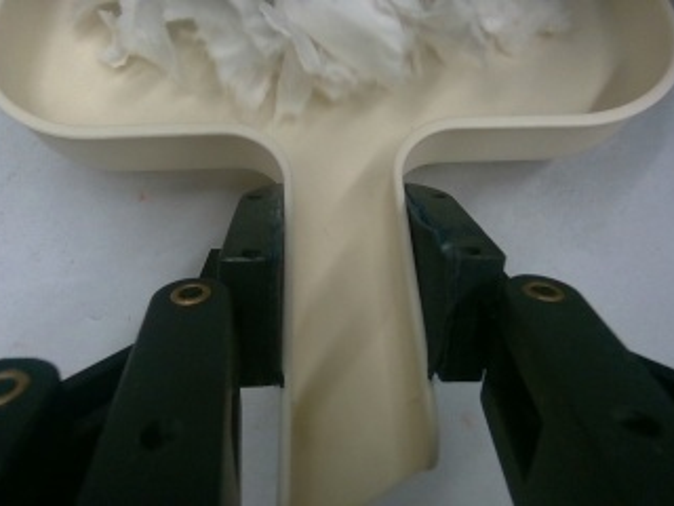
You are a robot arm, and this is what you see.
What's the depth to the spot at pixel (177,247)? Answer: 13.2 centimetres
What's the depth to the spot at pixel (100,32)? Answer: 12.1 centimetres
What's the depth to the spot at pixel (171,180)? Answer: 13.6 centimetres
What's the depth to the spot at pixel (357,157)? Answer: 11.1 centimetres
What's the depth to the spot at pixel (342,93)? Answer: 11.5 centimetres
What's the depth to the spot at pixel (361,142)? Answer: 11.2 centimetres
